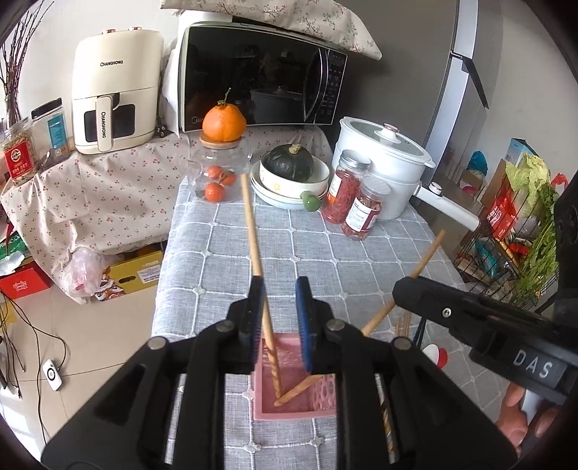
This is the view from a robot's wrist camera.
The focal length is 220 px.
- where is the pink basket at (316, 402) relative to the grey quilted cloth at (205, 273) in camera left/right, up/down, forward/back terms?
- right: 14.8 cm, down: 11.4 cm, back: 13.8 cm
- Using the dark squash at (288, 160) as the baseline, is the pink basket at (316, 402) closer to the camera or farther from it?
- closer
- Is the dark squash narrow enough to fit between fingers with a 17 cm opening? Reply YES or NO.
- YES
